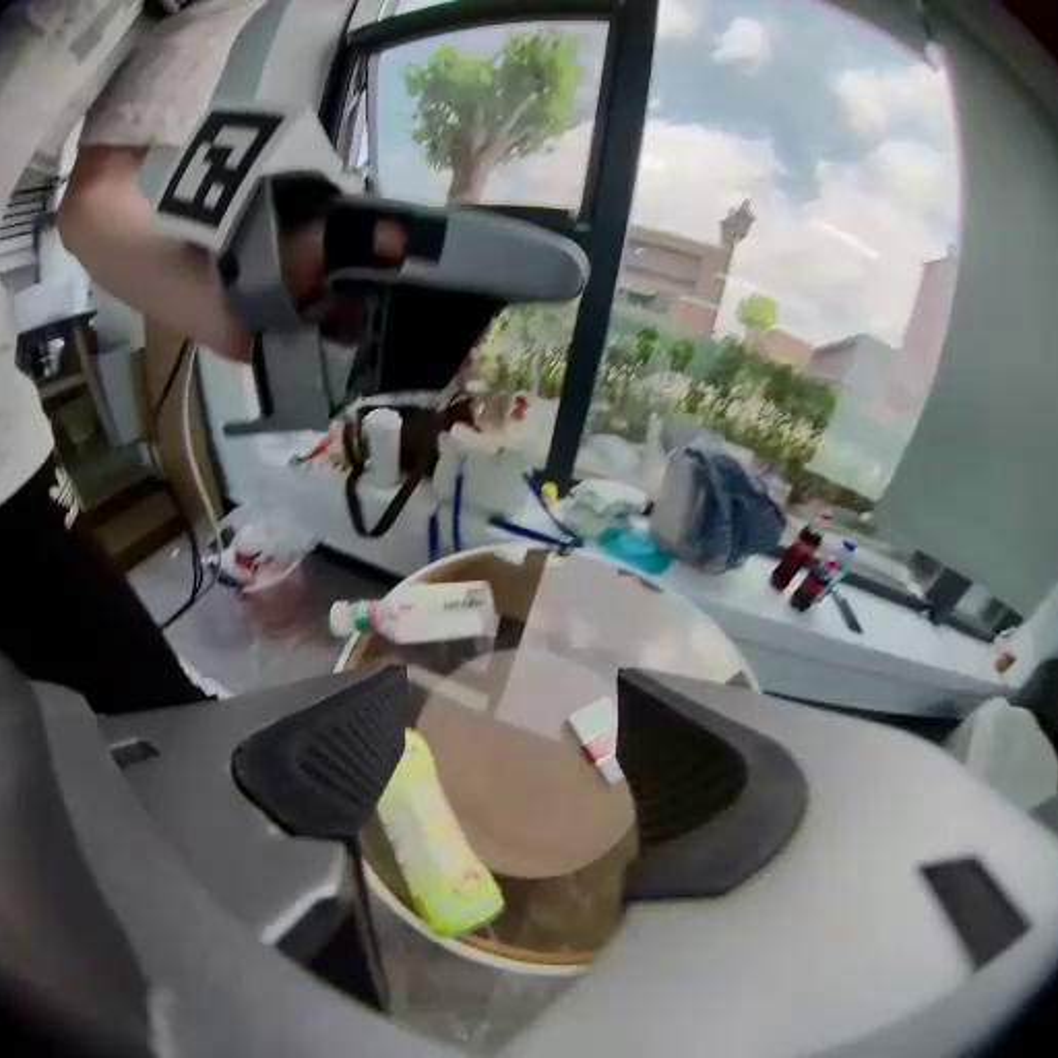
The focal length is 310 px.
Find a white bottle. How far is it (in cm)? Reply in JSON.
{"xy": [418, 612], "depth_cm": 38.7}
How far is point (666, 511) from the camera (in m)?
0.700
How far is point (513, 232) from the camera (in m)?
0.097
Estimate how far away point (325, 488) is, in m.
0.854
